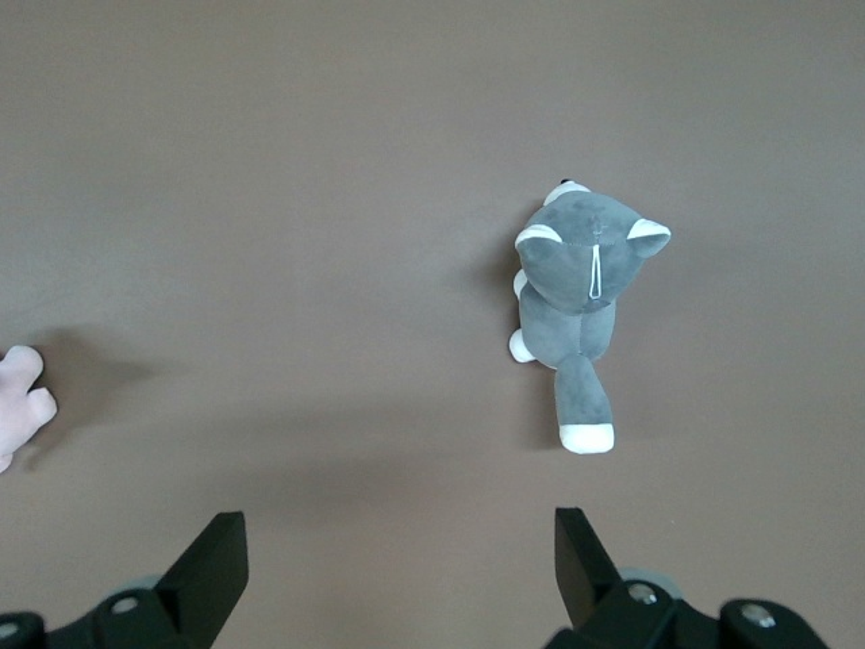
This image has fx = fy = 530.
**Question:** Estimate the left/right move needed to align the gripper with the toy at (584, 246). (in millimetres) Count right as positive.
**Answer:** +146

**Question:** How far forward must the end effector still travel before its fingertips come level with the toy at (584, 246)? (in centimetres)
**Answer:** 31.3

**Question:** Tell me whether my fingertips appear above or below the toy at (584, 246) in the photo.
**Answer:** below

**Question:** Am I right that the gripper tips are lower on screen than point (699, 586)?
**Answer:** no

